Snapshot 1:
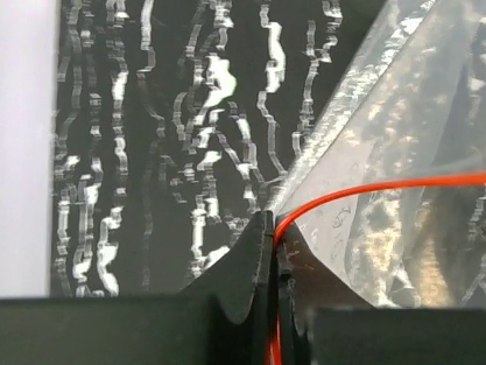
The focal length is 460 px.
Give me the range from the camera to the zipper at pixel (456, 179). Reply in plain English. Looks like 251mm.
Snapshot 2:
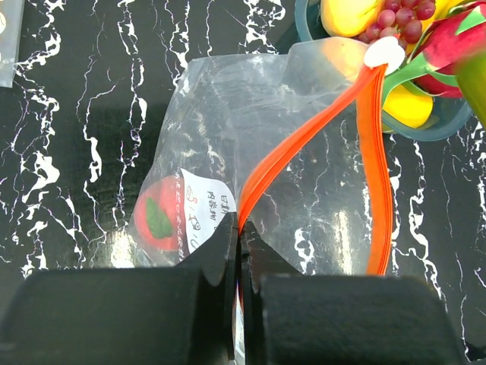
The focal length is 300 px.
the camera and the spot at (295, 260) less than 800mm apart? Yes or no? Yes.
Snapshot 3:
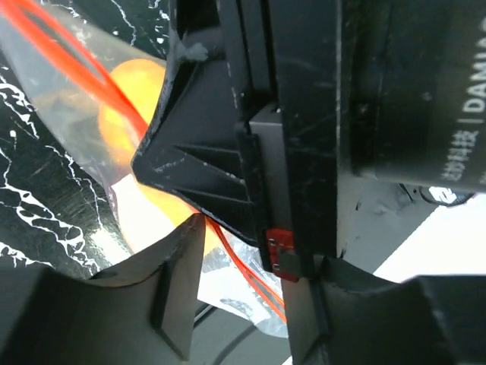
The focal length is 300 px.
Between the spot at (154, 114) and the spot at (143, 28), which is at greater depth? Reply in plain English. The spot at (143, 28) sits farther back.
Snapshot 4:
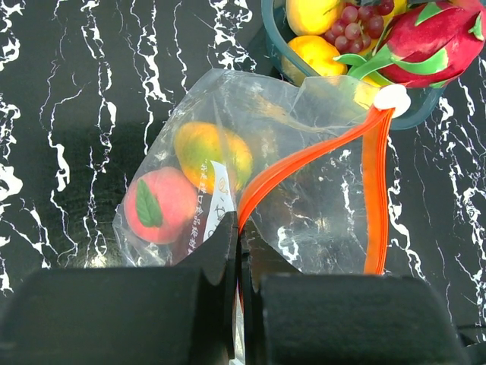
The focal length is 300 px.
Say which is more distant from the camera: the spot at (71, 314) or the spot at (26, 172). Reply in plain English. The spot at (26, 172) is the farther one.
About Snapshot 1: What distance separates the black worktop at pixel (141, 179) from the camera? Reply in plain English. It's 417mm away.
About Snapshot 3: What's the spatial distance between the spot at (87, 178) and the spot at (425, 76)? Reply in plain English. Roughly 347mm.
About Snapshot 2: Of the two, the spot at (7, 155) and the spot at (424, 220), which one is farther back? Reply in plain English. Probably the spot at (424, 220).
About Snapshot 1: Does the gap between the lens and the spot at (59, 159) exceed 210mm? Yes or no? Yes.
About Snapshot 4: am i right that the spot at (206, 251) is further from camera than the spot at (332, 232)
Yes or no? No.
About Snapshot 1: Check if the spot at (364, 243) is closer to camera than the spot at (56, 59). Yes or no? Yes.
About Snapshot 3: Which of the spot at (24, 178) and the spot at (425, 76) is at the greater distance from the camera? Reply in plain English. The spot at (24, 178) is deeper.
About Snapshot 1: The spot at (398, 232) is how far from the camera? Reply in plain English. 271mm.
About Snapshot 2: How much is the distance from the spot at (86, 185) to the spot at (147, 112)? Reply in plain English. Best guess: 110mm.
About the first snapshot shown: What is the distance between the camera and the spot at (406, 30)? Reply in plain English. The depth is 271mm.
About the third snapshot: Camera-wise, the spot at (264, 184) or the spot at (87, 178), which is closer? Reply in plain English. I'd say the spot at (264, 184).
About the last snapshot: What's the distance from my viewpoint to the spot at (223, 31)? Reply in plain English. The depth is 395mm.
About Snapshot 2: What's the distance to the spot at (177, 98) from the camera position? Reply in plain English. I'd estimate 365mm.
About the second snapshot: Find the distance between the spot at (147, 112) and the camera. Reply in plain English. Roughly 358mm.
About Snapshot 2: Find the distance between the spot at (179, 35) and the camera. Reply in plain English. Looks like 374mm.
